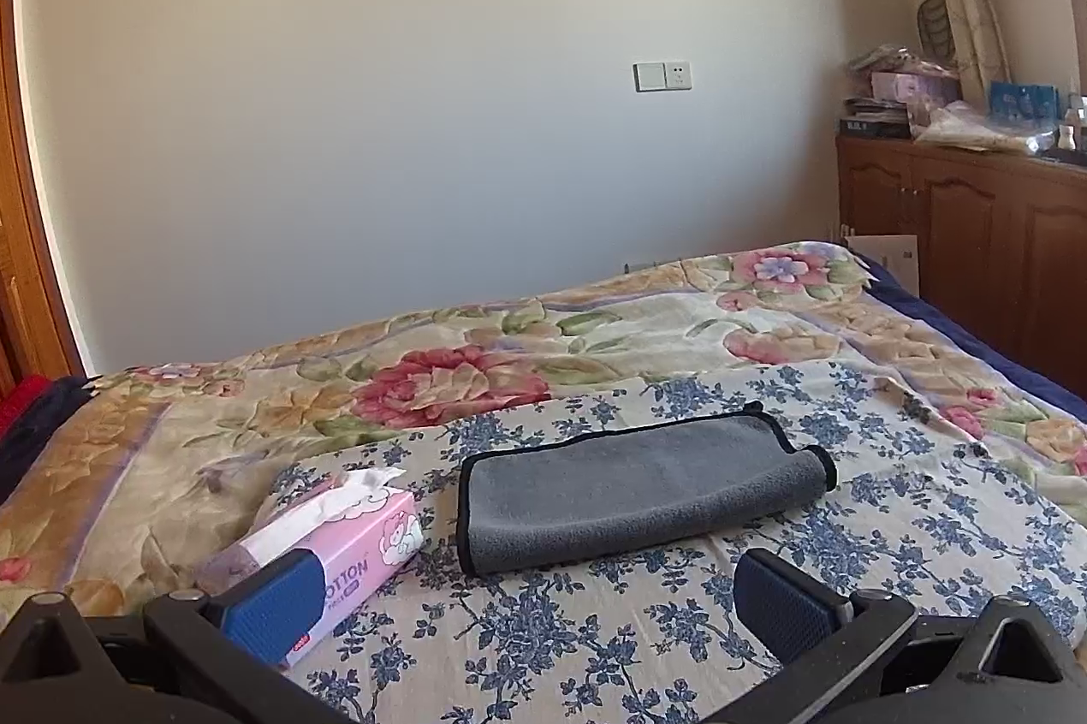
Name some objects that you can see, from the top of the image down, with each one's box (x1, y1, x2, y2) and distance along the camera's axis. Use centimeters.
- clear plastic bag: [846, 44, 959, 78]; 145.5 cm
- white wall socket: [665, 62, 692, 91]; 163.2 cm
- cardboard box: [871, 72, 961, 109]; 139.8 cm
- blue box: [989, 81, 1061, 128]; 118.8 cm
- clear plastic bag: [915, 101, 1054, 156]; 122.0 cm
- wooden door: [838, 138, 911, 234]; 161.3 cm
- wooden door: [912, 157, 1016, 348]; 132.2 cm
- gray towel: [457, 404, 836, 575]; 51.4 cm
- pink tissue box: [286, 490, 423, 666]; 42.1 cm

